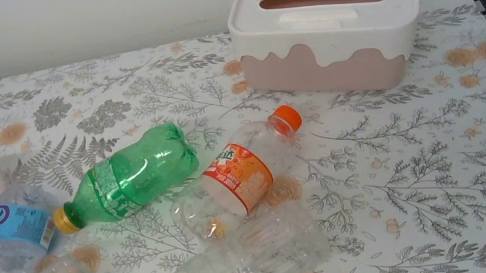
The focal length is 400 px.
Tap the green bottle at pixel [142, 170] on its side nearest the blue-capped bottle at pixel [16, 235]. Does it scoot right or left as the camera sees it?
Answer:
right
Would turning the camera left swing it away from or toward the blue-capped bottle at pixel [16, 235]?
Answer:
toward
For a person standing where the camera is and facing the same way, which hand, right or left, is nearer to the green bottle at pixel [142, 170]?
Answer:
left
